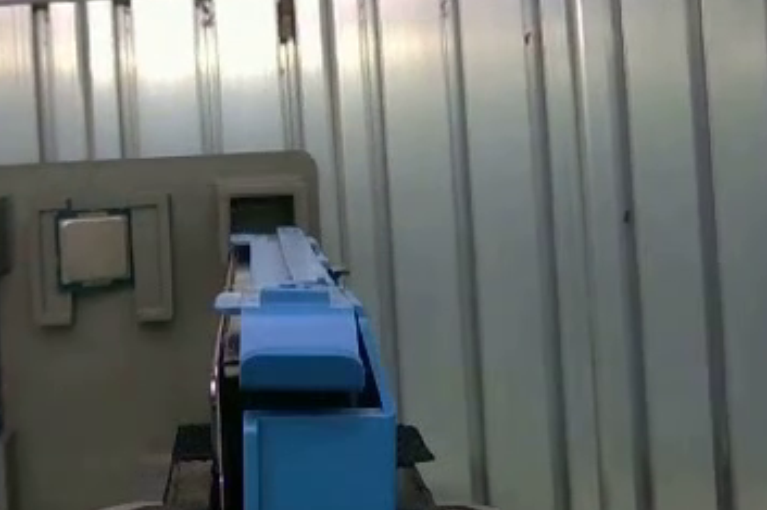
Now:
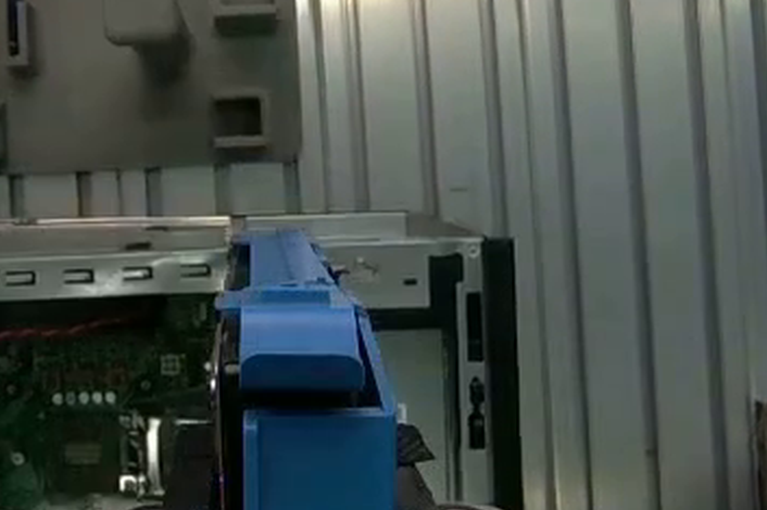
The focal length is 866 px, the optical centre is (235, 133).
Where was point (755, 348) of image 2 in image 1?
out of view
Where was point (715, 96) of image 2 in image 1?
out of view
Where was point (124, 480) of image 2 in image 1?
out of view
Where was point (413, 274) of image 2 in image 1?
out of view
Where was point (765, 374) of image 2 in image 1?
out of view
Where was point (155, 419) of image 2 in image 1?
out of view
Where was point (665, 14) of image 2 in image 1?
out of view
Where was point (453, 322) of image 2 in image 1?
out of view
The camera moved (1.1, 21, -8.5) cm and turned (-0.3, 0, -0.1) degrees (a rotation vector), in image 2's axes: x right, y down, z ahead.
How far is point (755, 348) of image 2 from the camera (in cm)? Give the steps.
Match in image 1: out of view, so can't triangulate
Depth ≈ 50.0 cm
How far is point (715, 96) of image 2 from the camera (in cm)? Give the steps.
Match in image 1: out of view, so can't triangulate
Depth ≈ 50.3 cm
